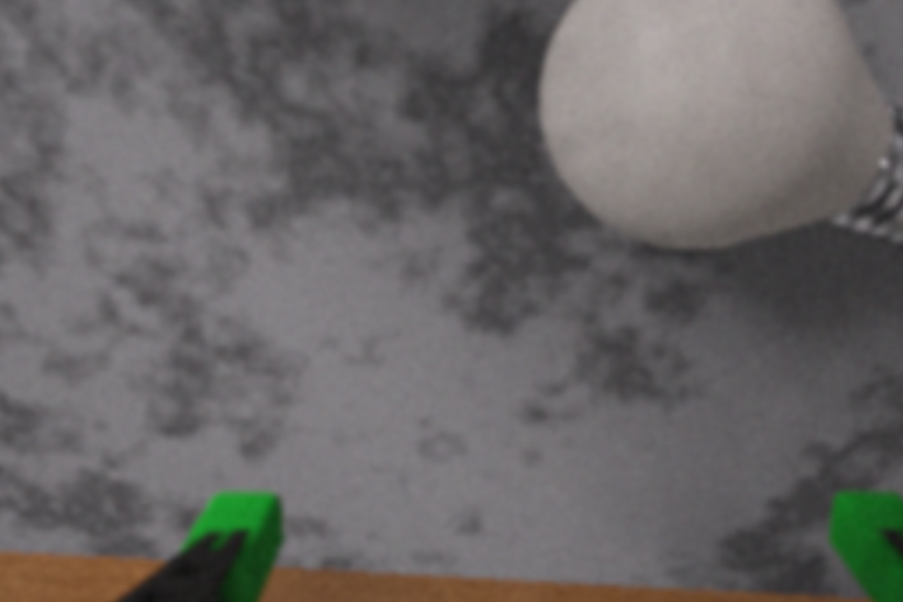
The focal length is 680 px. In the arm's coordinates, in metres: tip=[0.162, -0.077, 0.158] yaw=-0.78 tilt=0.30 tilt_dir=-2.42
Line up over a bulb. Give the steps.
Bulb: at (743, 110)
Spot straight below the gripper: (533, 217)
Offset right in the image ≈ 0.028 m
Offset up in the image ≈ 0.050 m
Image right, in the arm's axes = (cos(yaw), sin(yaw)) = (cos(-0.78), sin(-0.78)) = (0.711, -0.703)
Image up, in the arm's axes = (-sin(yaw), cos(yaw)) = (0.703, 0.711)
Move = offset right × image right + offset up × image up = 0.028 × (0.711, -0.703) + 0.050 × (0.703, 0.711) = (0.055, 0.016) m
Target = tip + move = (0.162, -0.077) + (0.055, 0.016) = (0.217, -0.061) m
Length of the move = √(0.055² + 0.016²) = 0.057 m
Lined up before moving (within 0.02 m)? 0.057 ≥ 0.02, so no
